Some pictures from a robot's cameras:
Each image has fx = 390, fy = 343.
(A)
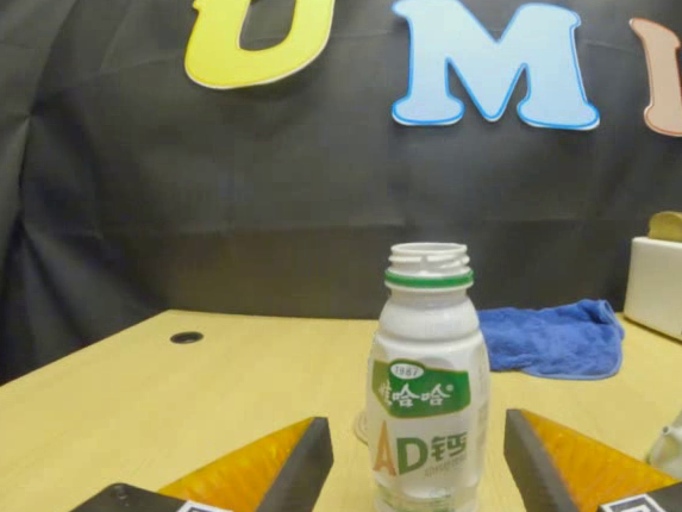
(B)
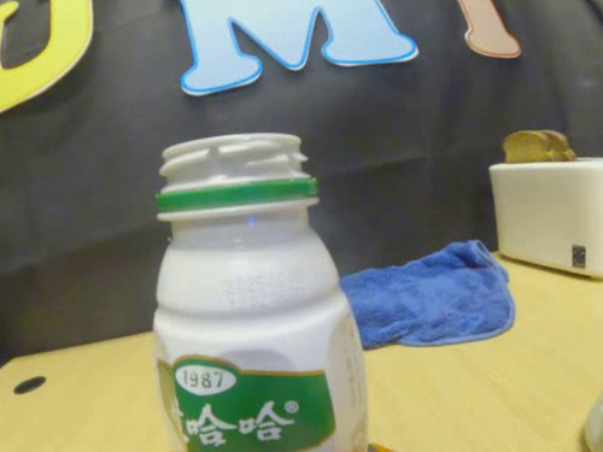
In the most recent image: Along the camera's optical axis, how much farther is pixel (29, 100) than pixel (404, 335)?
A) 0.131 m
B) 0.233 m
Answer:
A
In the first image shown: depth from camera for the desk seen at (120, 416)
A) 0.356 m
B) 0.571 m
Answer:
A
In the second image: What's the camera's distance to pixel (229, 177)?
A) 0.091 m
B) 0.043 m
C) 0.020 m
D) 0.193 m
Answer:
A
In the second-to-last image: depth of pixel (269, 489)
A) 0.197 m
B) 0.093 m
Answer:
B
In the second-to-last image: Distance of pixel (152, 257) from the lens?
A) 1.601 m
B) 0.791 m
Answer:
B
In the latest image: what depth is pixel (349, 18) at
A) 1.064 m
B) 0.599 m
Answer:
B
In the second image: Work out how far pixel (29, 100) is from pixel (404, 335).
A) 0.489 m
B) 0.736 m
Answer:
B
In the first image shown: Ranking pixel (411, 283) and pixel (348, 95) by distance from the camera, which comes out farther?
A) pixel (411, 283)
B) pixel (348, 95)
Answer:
B
